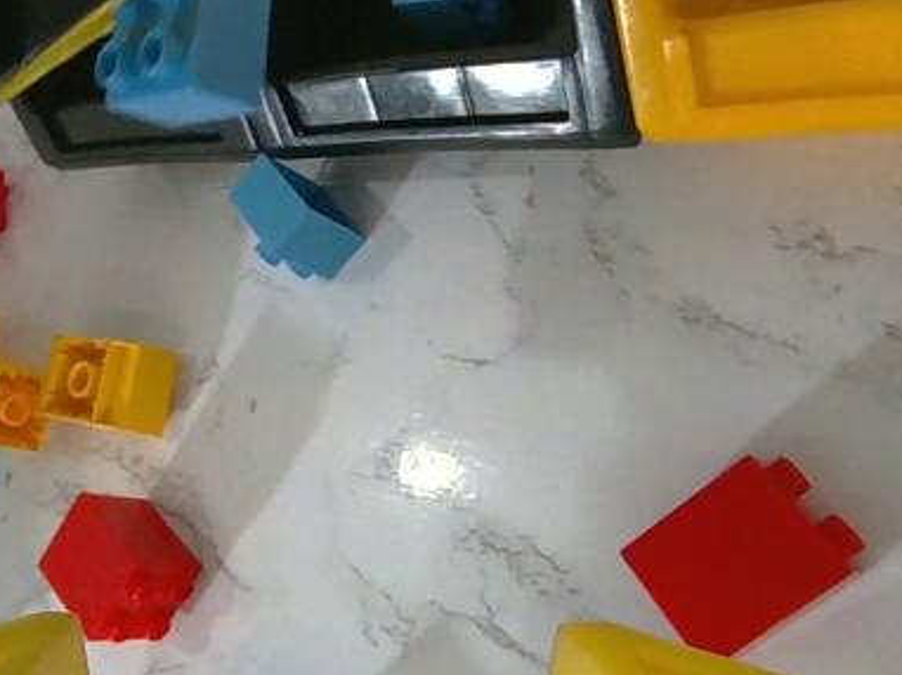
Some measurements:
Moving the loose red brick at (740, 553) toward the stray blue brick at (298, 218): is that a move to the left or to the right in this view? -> left
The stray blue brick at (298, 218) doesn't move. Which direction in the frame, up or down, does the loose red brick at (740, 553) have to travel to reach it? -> up
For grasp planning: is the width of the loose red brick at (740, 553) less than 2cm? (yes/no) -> No
